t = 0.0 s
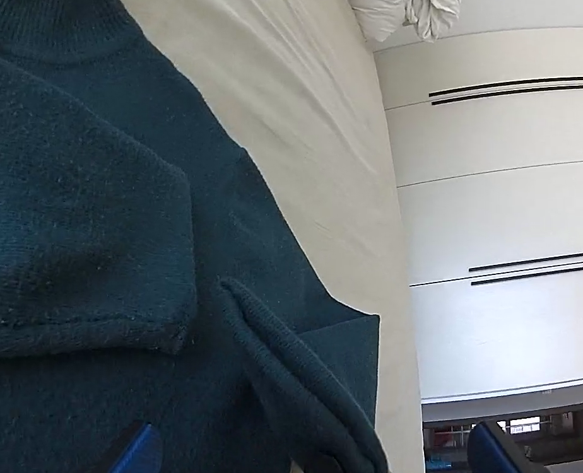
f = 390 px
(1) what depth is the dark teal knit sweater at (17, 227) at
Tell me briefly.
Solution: Close to 4.6in.
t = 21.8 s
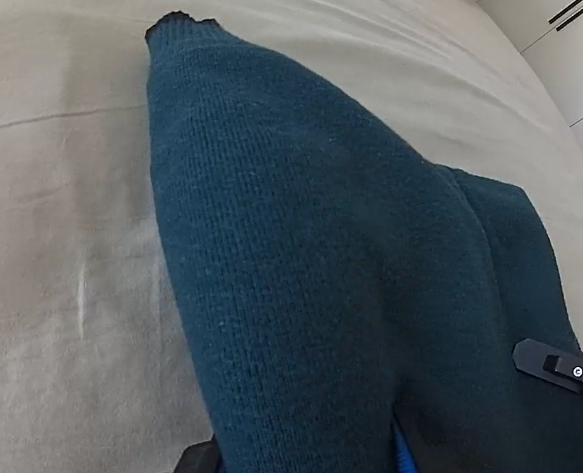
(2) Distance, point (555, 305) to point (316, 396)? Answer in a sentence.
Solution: It comes to 7.3in.
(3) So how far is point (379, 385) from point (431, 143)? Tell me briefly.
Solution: Just about 8.1in.
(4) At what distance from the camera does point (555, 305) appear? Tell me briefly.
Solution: Looks like 7.4in.
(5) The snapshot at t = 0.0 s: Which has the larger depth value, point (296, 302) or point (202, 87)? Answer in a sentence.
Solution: Point (296, 302) is the more distant one.
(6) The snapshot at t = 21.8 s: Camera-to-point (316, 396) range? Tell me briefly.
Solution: 3.3in.
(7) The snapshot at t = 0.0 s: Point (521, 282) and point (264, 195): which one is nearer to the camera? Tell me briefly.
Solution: Point (264, 195), I think.
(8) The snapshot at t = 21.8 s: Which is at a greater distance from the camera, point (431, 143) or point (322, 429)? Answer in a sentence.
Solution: My answer is point (431, 143).
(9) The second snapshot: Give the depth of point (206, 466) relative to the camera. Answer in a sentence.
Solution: That's 2.9in.
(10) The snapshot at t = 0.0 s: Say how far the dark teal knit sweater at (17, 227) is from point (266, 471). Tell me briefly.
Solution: Somewhere around 8.1in.
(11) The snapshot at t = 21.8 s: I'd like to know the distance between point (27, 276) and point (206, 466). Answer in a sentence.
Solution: The distance is about 3.5in.
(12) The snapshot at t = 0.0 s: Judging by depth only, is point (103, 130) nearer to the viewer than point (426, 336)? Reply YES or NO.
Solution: YES
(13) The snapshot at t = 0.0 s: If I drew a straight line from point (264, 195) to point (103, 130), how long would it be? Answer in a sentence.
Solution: The distance is about 6.2in.
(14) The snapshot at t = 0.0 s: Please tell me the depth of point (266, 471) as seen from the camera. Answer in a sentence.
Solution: I'd estimate 8.5in.
